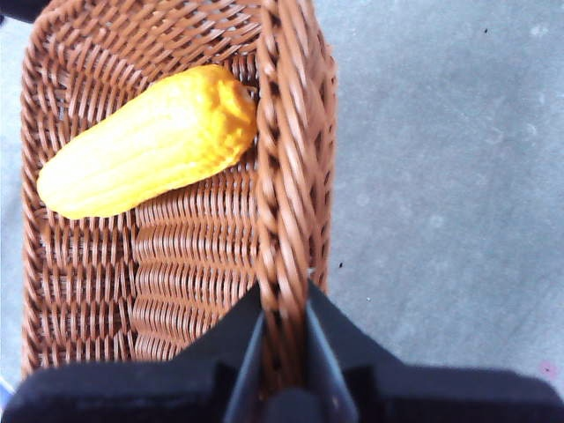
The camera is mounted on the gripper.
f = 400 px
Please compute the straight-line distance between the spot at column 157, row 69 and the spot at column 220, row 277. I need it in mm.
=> 125
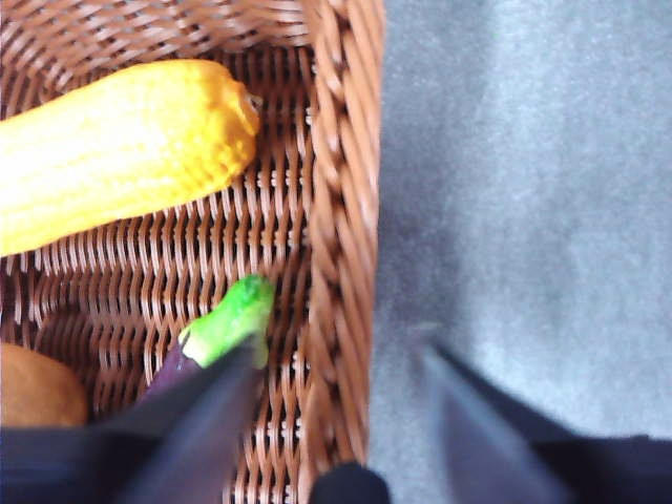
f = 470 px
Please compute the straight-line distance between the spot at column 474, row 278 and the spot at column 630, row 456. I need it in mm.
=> 104
